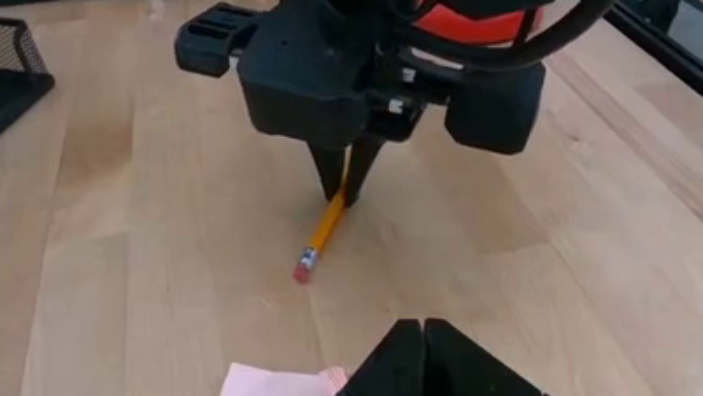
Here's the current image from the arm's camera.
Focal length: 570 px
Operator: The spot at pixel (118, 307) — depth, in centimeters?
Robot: 29.0 centimeters
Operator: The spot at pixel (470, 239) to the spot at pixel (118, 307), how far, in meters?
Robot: 0.195 meters
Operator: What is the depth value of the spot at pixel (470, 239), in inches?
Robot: 12.7 inches
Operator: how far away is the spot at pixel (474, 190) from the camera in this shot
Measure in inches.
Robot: 14.0 inches
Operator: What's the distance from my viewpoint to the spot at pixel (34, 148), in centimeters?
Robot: 39.6 centimeters
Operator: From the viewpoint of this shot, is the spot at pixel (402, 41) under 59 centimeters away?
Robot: yes
